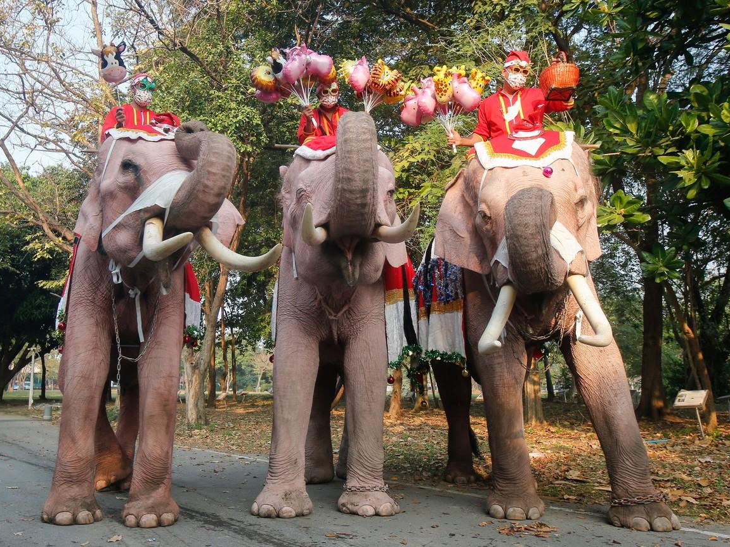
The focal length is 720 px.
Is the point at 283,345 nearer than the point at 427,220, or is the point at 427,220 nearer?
the point at 283,345

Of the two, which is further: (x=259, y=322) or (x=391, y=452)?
(x=259, y=322)

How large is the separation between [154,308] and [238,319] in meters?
20.1

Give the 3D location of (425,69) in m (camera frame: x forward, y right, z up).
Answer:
(13.48, 1.13, 3.81)

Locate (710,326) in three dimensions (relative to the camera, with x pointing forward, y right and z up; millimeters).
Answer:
(17854, 8532, -1300)

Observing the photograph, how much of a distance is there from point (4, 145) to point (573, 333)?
1508 centimetres

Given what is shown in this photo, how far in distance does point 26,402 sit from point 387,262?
32986 mm

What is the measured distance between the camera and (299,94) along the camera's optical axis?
7086 millimetres

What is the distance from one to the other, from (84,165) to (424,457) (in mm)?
11095

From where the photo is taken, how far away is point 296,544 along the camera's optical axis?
175 inches

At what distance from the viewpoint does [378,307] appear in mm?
6001

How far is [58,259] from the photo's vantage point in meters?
26.0

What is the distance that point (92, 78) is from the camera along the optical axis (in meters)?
16.1

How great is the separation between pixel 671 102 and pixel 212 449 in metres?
8.92

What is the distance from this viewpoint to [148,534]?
15.7ft

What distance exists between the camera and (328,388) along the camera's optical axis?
739 cm

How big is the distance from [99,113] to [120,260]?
11.5 metres

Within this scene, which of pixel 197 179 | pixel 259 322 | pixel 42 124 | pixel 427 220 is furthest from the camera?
pixel 259 322

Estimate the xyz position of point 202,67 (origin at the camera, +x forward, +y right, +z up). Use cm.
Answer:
(1460, -330, 418)

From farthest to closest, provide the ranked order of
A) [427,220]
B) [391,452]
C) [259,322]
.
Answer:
[259,322] > [427,220] > [391,452]

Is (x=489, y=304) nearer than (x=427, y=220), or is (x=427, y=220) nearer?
(x=489, y=304)

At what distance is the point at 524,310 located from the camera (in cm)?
546

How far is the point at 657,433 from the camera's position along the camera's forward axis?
43.3ft
